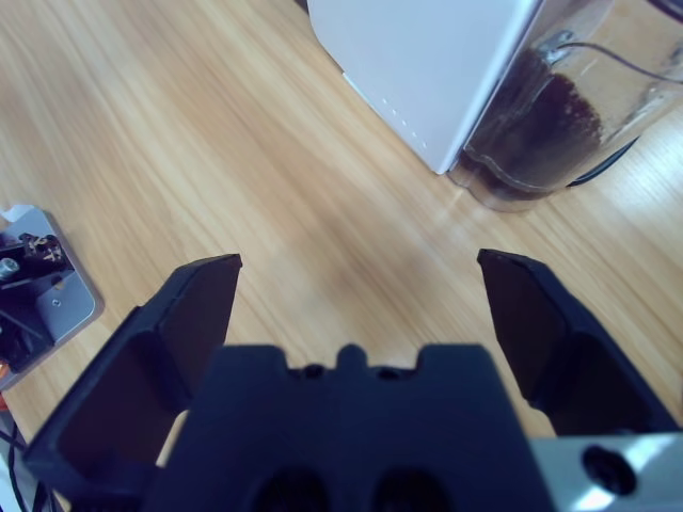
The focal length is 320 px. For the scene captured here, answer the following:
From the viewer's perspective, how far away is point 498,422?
46mm

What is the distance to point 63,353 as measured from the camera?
0.787ft

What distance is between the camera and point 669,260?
23.9 cm

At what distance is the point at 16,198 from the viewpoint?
10.32 inches

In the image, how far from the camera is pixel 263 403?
0.165 ft

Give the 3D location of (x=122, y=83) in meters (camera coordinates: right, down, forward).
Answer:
(-0.204, -0.168, 0.279)

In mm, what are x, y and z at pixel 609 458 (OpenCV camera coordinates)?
(40, 29, 48)

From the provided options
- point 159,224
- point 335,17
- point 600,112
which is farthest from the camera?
point 159,224

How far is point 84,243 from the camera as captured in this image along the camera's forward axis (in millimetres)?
254

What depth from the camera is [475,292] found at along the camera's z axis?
240mm

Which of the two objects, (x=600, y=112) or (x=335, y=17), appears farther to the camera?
(x=335, y=17)

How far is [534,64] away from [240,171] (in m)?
0.211

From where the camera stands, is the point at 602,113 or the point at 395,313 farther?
the point at 395,313

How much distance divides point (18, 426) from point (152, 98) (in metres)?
0.286

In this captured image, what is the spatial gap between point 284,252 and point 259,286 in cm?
3.2

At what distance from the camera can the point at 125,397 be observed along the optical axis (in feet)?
0.219

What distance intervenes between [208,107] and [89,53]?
138 mm

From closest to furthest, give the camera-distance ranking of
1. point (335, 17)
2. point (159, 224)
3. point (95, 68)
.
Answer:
point (335, 17), point (159, 224), point (95, 68)

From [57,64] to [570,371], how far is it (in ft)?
1.471

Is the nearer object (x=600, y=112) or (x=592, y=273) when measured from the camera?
(x=600, y=112)

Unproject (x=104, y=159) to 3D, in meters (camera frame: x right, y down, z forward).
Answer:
(-0.209, -0.095, 0.266)

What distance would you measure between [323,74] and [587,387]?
294 mm

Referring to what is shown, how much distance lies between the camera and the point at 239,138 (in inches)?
10.50
